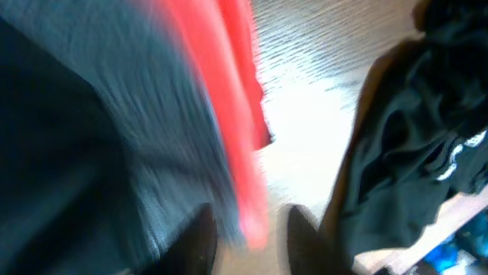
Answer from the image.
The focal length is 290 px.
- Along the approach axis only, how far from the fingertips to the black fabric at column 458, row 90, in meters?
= 0.147
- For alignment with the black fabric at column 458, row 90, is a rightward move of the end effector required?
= Yes.
